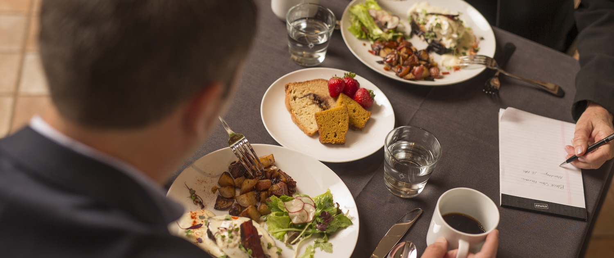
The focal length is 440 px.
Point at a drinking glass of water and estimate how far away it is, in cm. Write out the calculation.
Location: (409, 159)
Edges: (401, 196), (417, 127)
Apparent span = √((417 − 401)² + (196 − 127)²) = 71 px
Real span ≈ 9.0 cm
Distance = focal length × real span / apparent span = 440 × 9.0 / 71 = 55.8 cm
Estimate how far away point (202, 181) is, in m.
0.521
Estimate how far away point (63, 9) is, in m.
0.306
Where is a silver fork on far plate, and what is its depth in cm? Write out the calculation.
Location: (494, 66)
Edges: (461, 56), (564, 93)
Apparent span = √((564 − 461)² + (93 − 56)²) = 109 px
Real span ≈ 17.7 cm
Distance = focal length × real span / apparent span = 440 × 17.7 / 109 = 71.4 cm
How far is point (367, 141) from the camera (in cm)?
61.0
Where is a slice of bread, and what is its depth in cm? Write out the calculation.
Location: (308, 102)
Edges: (301, 130), (313, 80)
Apparent span = √((313 − 301)² + (130 − 80)²) = 51 px
Real span ≈ 7.4 cm
Distance = focal length × real span / apparent span = 440 × 7.4 / 51 = 63.8 cm
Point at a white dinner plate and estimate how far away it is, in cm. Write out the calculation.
Location: (312, 142)
Edges: (260, 108), (387, 132)
Apparent span = √((387 − 260)² + (132 − 108)²) = 129 px
Real span ≈ 17.9 cm
Distance = focal length × real span / apparent span = 440 × 17.9 / 129 = 61.1 cm
